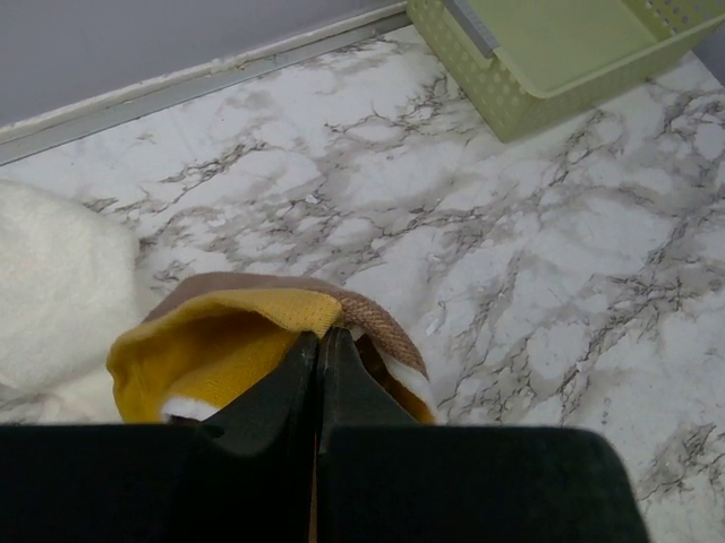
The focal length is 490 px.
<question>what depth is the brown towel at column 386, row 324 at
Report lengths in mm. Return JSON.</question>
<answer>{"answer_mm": 147}</answer>
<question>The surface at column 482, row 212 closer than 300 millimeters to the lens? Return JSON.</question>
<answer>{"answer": false}</answer>
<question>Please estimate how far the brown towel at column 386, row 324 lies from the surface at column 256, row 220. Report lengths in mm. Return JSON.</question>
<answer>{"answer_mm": 311}</answer>
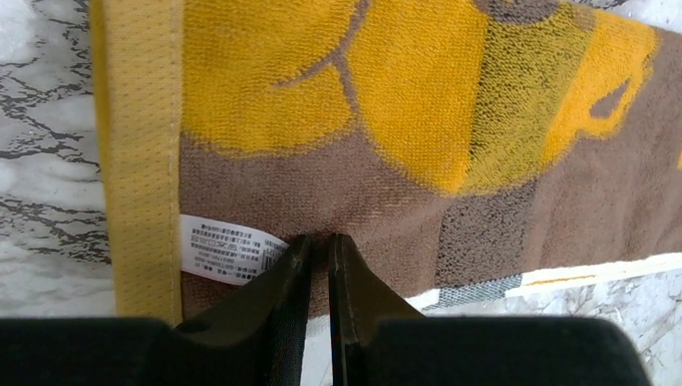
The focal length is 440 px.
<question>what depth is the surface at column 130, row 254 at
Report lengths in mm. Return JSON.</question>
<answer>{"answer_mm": 118}</answer>
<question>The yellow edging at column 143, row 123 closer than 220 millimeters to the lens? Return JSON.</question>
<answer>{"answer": true}</answer>
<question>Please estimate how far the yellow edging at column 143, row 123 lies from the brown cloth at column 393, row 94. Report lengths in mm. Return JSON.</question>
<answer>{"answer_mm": 77}</answer>
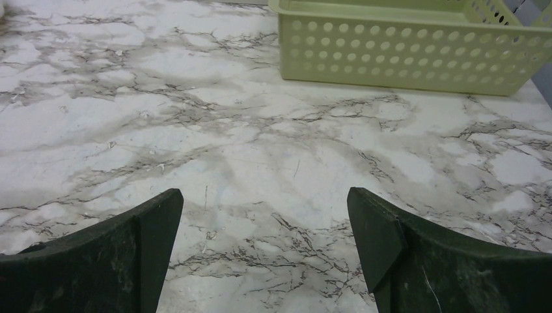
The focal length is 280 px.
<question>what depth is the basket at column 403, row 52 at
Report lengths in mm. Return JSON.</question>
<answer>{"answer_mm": 280}</answer>
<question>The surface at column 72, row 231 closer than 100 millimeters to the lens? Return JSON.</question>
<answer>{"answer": false}</answer>
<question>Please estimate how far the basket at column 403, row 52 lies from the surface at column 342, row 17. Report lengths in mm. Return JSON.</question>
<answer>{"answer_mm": 75}</answer>
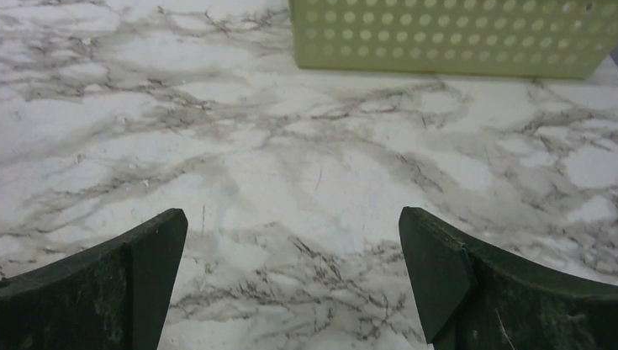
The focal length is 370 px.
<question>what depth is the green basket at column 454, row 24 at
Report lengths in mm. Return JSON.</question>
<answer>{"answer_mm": 283}</answer>
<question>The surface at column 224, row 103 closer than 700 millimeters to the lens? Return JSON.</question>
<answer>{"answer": true}</answer>
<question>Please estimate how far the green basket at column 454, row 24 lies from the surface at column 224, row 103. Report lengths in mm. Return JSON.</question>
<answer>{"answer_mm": 195}</answer>
